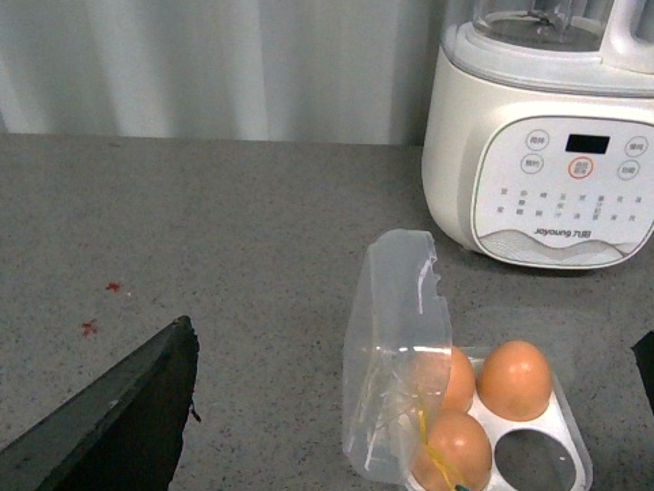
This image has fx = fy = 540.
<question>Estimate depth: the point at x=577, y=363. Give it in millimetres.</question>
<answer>385</answer>
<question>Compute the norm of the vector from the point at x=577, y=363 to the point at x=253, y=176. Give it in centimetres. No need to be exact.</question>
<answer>38</answer>
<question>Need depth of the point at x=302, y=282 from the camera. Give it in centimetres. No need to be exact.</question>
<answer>45</answer>
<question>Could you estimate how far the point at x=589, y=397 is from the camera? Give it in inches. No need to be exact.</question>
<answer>14</answer>
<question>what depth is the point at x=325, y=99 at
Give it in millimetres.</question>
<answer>657</answer>
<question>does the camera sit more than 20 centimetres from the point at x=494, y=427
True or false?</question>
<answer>True</answer>
